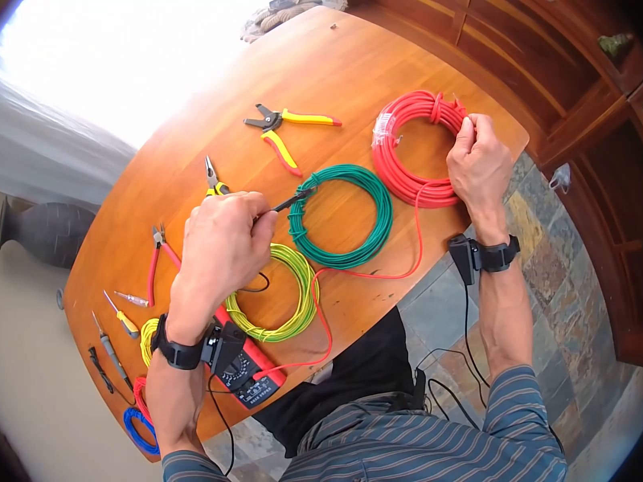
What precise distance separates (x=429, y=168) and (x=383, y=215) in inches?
4.36

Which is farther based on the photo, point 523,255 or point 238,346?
point 523,255

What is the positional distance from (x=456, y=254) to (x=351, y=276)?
146mm

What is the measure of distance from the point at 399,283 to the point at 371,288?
3.8 cm

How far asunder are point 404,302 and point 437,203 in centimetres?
77.8

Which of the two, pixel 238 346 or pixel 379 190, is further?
pixel 379 190

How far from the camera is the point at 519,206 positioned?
94.7 centimetres

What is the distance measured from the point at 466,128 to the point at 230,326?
0.370 m

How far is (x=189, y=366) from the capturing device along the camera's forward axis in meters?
0.204

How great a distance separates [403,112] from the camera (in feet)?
1.006

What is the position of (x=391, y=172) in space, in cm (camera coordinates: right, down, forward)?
(9.2, -9.0, 30.7)

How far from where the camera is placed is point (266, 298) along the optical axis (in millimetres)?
341

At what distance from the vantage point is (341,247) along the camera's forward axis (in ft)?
1.115

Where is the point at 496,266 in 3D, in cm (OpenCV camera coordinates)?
(22.2, 3.3, 25.3)

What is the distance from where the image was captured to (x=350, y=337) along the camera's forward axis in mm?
320

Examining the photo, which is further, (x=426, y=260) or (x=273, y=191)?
(x=273, y=191)

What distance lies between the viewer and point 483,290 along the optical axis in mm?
283

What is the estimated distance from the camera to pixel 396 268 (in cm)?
32.1

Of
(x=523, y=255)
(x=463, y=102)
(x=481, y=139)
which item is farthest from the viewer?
(x=523, y=255)

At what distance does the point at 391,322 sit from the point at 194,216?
487mm

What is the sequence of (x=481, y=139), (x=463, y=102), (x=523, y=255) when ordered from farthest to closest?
1. (x=523, y=255)
2. (x=463, y=102)
3. (x=481, y=139)

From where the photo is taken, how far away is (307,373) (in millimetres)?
318

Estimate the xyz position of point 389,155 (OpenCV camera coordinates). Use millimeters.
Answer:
(91, -114, 306)
